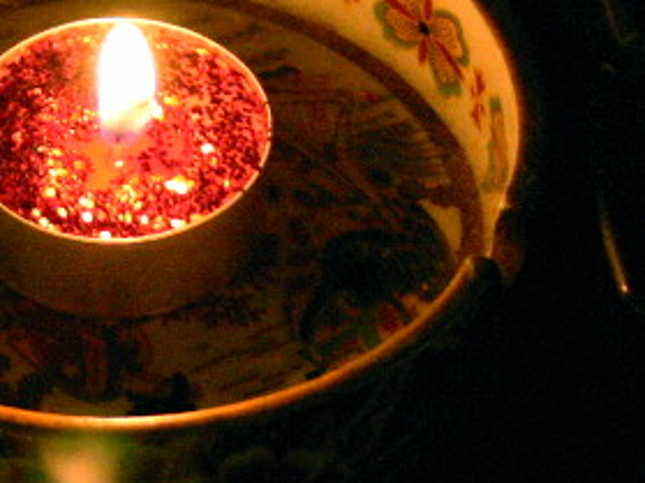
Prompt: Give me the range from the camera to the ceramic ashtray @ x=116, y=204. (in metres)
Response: 0.290m

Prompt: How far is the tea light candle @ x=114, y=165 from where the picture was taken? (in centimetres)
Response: 29.3cm

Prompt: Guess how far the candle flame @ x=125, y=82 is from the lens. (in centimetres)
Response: 28.8cm

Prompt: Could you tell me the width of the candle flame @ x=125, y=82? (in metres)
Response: 0.007m

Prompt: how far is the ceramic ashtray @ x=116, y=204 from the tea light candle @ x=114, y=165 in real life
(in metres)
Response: 0.005m

